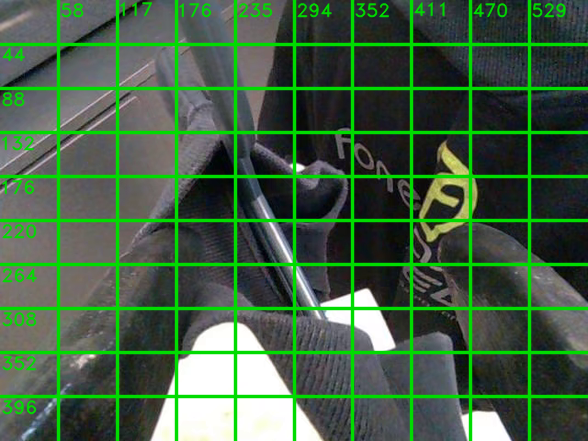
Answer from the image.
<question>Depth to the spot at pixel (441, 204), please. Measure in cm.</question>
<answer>25.0</answer>
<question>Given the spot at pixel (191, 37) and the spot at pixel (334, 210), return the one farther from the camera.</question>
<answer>spot at pixel (334, 210)</answer>
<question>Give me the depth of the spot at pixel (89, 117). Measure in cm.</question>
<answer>47.3</answer>
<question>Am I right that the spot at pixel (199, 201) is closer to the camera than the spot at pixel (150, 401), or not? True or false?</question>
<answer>false</answer>
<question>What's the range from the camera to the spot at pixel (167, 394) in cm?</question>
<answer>7.4</answer>
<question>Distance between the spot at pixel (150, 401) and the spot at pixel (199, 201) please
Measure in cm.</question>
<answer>5.4</answer>
